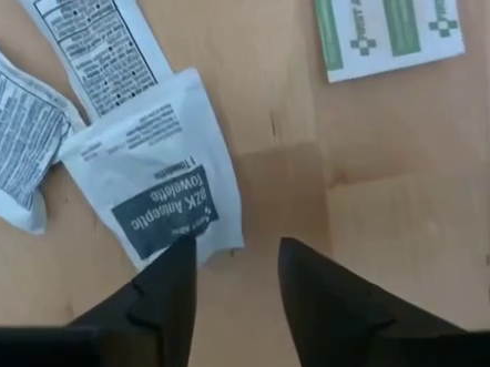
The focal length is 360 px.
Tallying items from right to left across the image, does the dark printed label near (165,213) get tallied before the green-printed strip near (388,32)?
no
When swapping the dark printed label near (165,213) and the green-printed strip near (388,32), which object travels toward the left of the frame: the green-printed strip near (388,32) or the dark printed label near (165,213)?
the green-printed strip
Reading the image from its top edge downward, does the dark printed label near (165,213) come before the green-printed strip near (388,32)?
no
